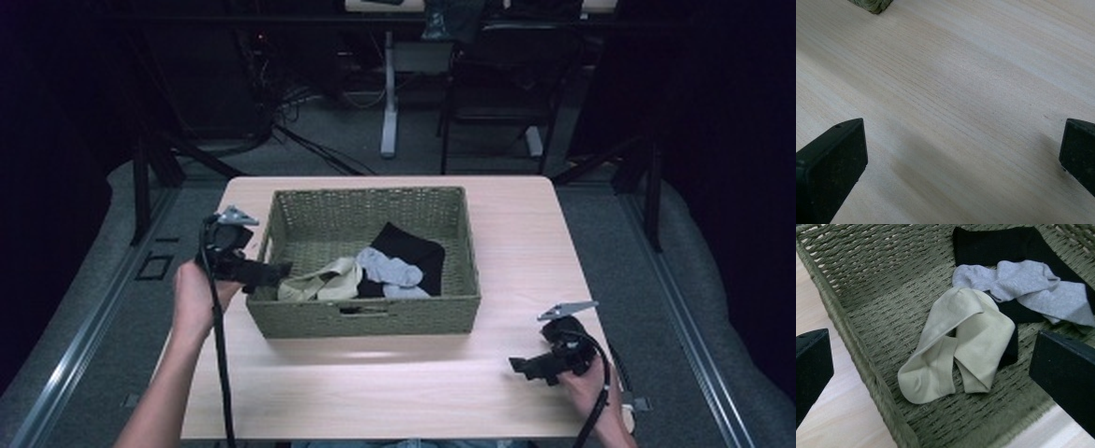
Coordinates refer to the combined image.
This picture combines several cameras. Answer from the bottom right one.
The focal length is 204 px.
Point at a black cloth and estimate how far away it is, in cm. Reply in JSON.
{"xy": [1000, 246], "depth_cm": 32.5}
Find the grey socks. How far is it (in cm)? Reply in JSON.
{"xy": [1028, 287], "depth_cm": 26.5}
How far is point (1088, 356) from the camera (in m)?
0.067
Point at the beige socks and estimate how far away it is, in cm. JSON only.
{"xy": [962, 345], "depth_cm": 24.5}
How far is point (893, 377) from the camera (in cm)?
25.5
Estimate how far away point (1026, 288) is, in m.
0.264
